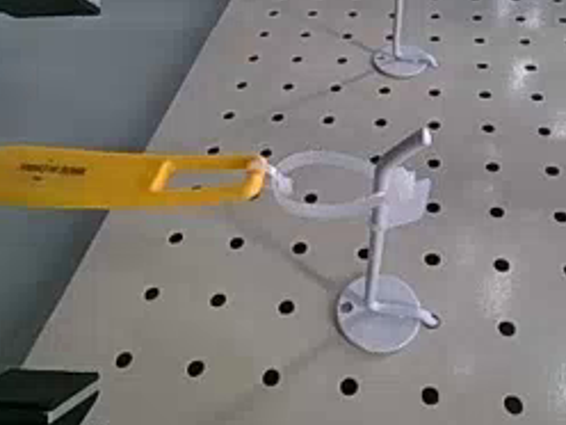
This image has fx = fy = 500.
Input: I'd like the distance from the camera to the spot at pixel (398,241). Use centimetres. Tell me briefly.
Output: About 21.5 cm from the camera.
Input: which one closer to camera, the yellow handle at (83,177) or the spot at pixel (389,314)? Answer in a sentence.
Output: The yellow handle at (83,177) is in front.
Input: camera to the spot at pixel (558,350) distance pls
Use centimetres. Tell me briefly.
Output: Roughly 17.4 cm.
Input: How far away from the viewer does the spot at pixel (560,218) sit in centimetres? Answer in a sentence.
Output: It's roughly 21.1 cm from the lens.
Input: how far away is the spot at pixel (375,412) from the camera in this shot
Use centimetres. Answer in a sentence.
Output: I'd say 17.1 cm.
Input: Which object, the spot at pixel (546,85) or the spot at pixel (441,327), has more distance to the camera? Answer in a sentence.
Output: That's the spot at pixel (546,85).
